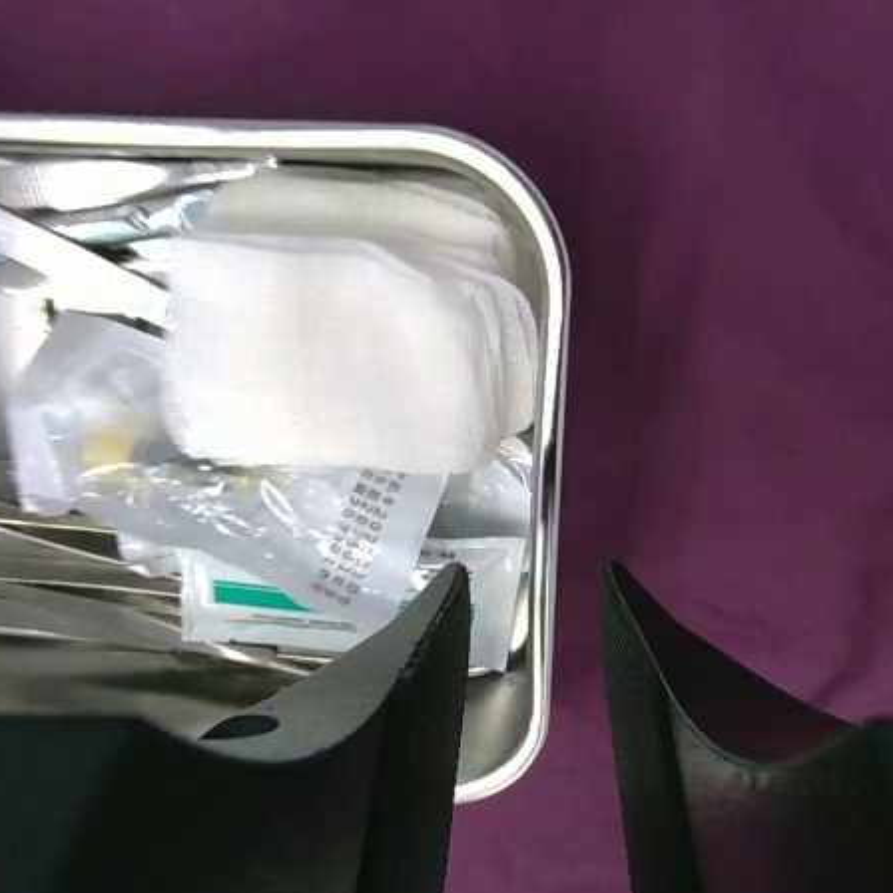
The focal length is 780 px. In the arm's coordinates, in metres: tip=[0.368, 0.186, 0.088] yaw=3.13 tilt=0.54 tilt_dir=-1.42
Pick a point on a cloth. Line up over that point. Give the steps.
Cloth: pixel (868, 297)
Going straight down, the gripper lands at: (547, 519)
Gap right in the image ≈ 0.074 m
Gap up in the image ≈ 0.047 m
Image right, in the arm's axes = (cos(yaw), sin(yaw)) = (cos(3.13), sin(3.13)) = (-1.000, 0.012)
Image up, in the arm's axes = (-sin(yaw), cos(yaw)) = (-0.012, -1.000)
Move = gap right × image right + gap up × image up = 0.074 × (-1.000, 0.012) + 0.047 × (-0.012, -1.000) = (-0.075, -0.046) m
Target = tip + move = (0.368, 0.186) + (-0.075, -0.046) = (0.293, 0.140) m
Length of the move = √((-0.075)² + (-0.046)²) = 0.088 m
Lined up before the move (within 0.02 m)? 0.088 ≥ 0.02, so no
